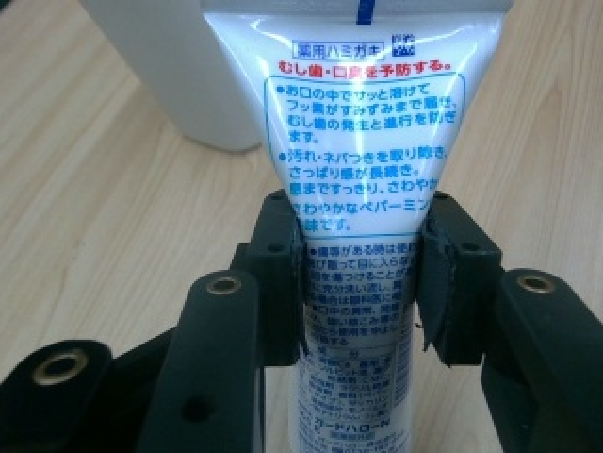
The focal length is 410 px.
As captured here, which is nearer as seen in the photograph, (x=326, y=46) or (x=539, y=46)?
(x=326, y=46)

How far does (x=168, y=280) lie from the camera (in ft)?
0.742

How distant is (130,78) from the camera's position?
311mm

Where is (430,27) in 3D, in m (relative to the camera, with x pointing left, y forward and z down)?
(-0.027, 0.083, -0.041)

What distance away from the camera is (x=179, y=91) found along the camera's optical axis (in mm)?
222

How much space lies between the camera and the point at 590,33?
0.237m

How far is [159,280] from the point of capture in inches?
8.95

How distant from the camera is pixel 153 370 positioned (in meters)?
0.070

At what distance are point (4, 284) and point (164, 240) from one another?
100mm

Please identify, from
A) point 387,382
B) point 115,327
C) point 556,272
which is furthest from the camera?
point 115,327

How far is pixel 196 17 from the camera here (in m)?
0.174

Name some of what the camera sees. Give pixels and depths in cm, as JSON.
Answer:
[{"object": "bin", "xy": [181, 65], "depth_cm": 20.1}, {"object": "tube", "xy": [360, 189], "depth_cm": 8.9}]

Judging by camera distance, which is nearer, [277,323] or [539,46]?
[277,323]

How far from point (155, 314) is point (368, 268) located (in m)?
0.160

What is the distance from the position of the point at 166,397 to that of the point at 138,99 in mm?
287

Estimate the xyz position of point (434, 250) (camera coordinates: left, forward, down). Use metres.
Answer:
(-0.028, 0.085, 0.005)

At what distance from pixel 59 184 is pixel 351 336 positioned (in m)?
0.253

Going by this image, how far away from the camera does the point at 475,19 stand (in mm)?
83
